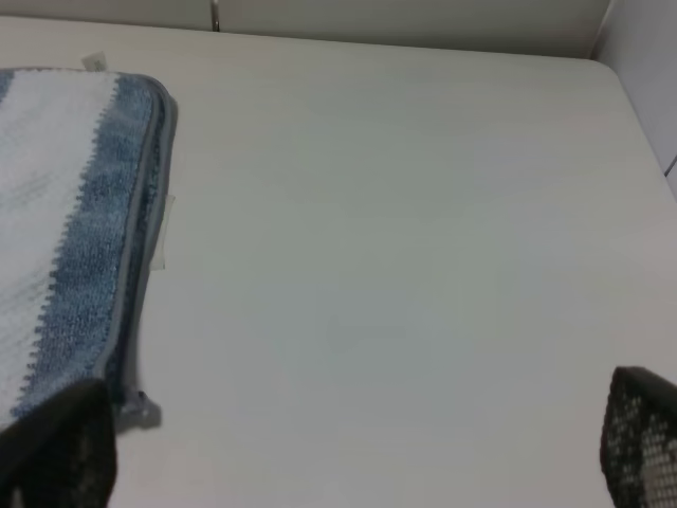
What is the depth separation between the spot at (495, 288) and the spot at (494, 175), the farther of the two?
8.4 cm.

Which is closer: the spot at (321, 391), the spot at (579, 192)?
The spot at (321, 391).

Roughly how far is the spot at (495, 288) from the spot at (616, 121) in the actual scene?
26.4 cm.

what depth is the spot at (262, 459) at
38.0 cm.

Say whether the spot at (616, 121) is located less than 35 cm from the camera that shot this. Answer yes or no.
No.

